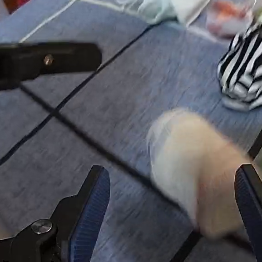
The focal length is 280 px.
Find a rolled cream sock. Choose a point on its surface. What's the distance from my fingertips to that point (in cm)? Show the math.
Where the fingertips would meet: pixel (172, 176), depth ≈ 12.9 cm
Rolled cream sock: pixel (199, 167), depth ≈ 14.7 cm
Ahead = object depth − fingertip depth = 14.7 − 12.9 = 1.8 cm
Right of the fingertips ≈ 1.5 cm
Down from the fingertips ≈ 0.0 cm
Total distance = √(ahead² + right² + down²) = √(1.8² + 1.5² + 0.0²) = 2.3 cm
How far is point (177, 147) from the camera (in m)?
0.16
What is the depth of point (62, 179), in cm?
19.3
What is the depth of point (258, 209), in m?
0.08
